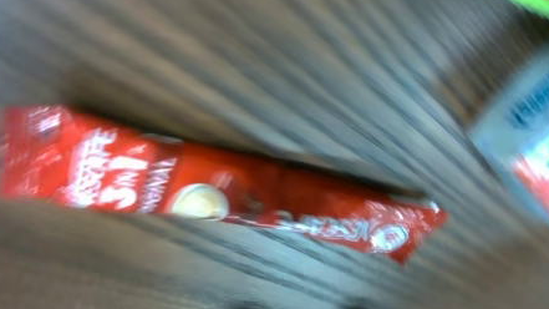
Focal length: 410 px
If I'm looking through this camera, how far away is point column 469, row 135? 5.6 inches
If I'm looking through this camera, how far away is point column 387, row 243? 6.5 inches
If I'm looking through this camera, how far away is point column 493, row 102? 5.4 inches
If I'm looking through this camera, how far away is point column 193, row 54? 4.5 inches
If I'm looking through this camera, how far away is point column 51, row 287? 6.2 inches
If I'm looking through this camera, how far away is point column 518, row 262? 8.3 inches
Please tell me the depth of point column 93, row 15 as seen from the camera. 4.1 inches
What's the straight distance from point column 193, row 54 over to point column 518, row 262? 8.0 inches
